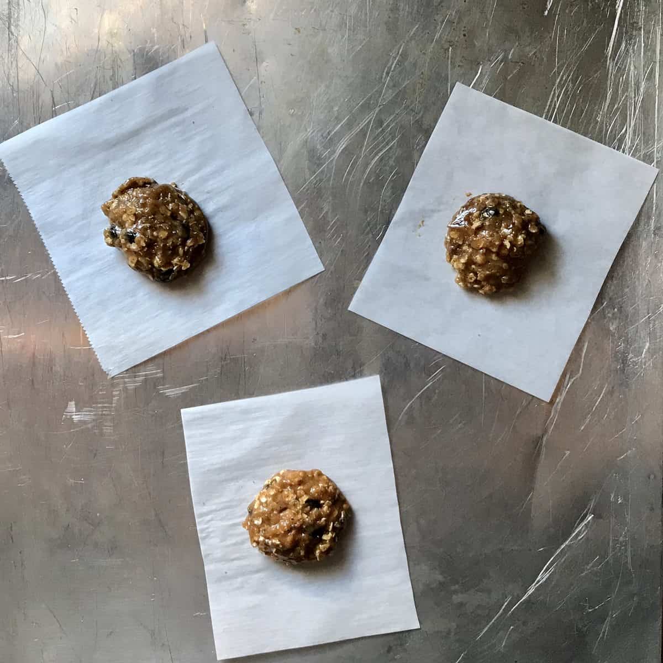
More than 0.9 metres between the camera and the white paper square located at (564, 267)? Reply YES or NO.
NO
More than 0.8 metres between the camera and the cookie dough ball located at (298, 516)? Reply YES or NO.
NO
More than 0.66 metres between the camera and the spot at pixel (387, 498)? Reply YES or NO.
NO
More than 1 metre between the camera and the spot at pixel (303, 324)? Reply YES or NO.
NO
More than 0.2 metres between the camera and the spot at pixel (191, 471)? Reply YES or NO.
YES
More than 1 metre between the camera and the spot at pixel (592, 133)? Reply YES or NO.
NO
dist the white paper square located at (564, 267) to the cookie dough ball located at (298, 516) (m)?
0.177
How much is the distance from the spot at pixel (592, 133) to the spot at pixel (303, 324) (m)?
0.170
